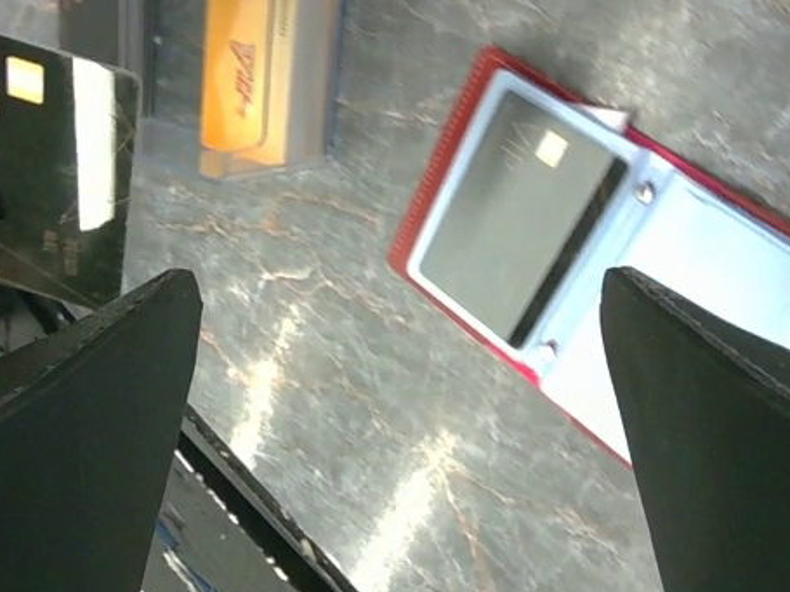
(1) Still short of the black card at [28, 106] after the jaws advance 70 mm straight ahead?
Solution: No.
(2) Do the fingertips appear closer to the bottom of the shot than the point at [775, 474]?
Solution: No.
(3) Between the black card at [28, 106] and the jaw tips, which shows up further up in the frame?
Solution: The black card at [28, 106].
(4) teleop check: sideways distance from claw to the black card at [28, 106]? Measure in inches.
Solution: 3.6 left
